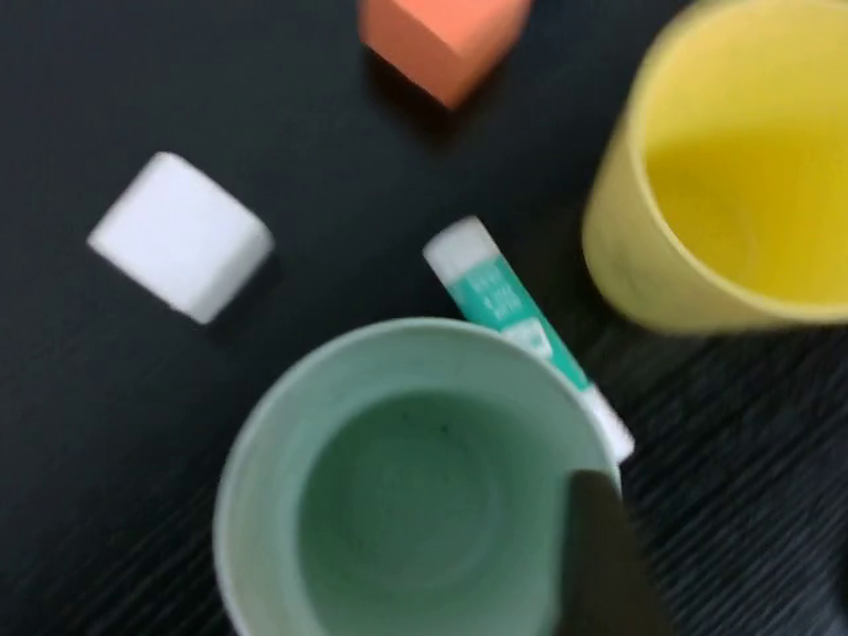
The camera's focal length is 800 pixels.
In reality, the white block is 1.8 inches wide.
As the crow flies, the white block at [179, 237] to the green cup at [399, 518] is 4.1 inches.
